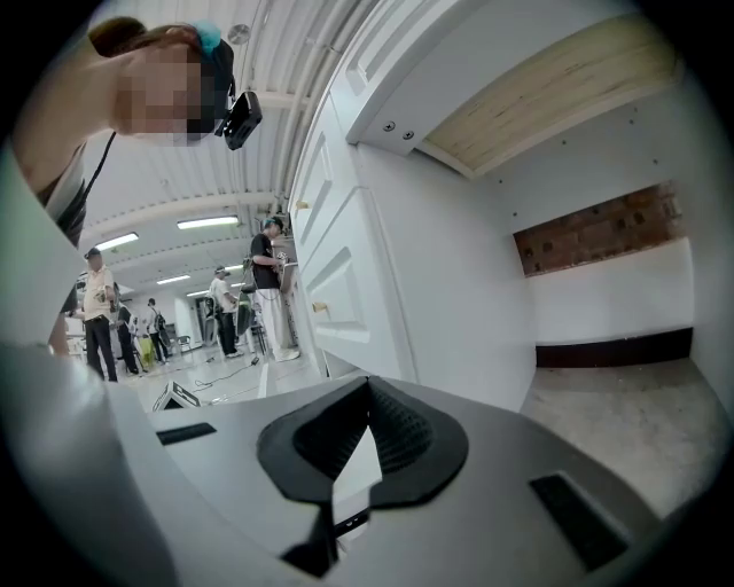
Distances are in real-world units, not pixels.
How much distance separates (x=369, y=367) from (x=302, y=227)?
35.3cm

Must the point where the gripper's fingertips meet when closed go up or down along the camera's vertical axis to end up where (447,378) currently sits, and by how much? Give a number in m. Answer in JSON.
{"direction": "down", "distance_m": 0.047}

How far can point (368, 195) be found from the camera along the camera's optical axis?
170mm

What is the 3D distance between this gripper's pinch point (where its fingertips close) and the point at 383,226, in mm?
136

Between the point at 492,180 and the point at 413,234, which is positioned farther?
the point at 492,180

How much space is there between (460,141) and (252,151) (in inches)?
126.65

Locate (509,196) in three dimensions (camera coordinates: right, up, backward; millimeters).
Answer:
(453, 307, -421)

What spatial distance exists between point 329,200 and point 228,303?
3.286 metres

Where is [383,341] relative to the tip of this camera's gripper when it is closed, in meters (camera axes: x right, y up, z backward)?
(0.023, 0.002, -0.069)

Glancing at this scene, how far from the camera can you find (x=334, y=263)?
26.0cm

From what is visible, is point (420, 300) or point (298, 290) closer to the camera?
point (420, 300)

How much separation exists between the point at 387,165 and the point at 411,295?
161 mm

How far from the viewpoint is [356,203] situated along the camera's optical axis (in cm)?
17.4

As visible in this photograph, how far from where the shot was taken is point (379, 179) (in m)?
0.175

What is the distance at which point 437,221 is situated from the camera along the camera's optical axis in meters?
0.213

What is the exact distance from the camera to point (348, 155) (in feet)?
0.563

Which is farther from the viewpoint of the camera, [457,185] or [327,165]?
[457,185]

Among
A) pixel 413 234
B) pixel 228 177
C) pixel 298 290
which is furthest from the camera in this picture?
pixel 228 177

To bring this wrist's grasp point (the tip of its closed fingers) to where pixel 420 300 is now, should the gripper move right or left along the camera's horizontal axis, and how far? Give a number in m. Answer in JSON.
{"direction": "right", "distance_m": 0.060}

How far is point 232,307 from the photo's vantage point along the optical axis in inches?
100.38

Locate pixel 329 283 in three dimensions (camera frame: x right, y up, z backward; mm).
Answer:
(-65, 14, -289)

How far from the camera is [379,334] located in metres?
0.182

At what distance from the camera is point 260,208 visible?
131.92 inches

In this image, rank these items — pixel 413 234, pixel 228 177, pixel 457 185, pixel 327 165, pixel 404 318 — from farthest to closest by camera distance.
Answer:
1. pixel 228 177
2. pixel 457 185
3. pixel 327 165
4. pixel 413 234
5. pixel 404 318

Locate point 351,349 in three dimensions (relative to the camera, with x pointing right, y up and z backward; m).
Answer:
(-0.026, -0.089, -0.264)

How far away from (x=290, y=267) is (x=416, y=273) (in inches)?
41.46

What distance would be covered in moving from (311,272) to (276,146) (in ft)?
9.847
